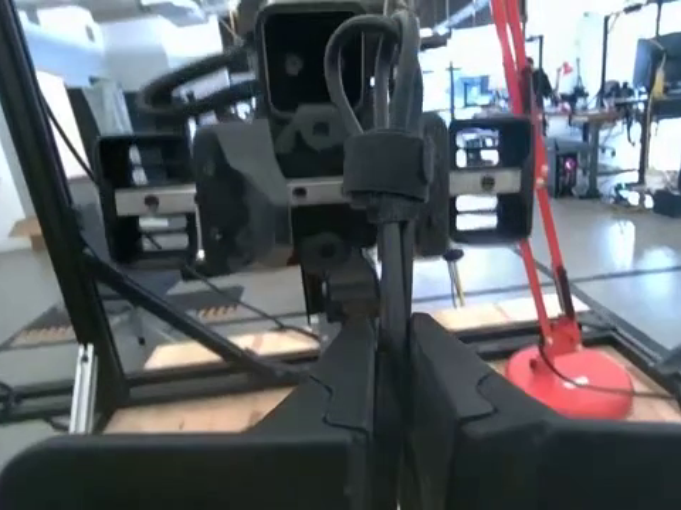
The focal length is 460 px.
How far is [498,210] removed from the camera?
214 millimetres

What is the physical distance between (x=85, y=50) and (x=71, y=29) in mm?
216

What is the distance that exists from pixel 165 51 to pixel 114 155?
17.853 ft

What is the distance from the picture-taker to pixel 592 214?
4231 mm

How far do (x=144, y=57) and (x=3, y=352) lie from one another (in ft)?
10.956

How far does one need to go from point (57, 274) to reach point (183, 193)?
19.62 inches

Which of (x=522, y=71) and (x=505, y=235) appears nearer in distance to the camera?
(x=505, y=235)

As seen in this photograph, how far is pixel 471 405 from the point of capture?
0.065m

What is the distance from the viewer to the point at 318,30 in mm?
189

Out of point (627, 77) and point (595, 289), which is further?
point (627, 77)

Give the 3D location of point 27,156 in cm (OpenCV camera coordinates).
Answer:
(-37.0, -11.7, 54.0)

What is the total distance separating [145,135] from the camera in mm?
186

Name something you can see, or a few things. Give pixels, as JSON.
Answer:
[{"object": "coiled black USB cable", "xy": [375, 157]}]

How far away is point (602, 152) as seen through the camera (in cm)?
478.9

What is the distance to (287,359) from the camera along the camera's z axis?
699 millimetres

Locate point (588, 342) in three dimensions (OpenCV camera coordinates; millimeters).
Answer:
(360, 127, 665)

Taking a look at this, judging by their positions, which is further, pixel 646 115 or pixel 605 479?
pixel 646 115

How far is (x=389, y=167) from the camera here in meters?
0.096
